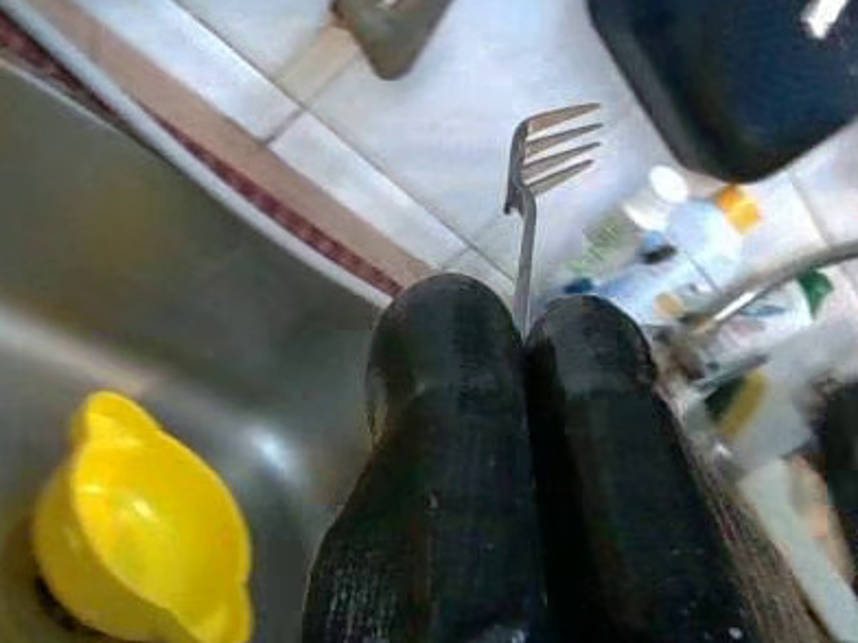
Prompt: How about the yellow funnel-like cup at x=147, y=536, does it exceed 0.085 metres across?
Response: Yes

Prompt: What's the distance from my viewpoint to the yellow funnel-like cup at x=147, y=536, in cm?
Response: I'd say 45.3 centimetres.

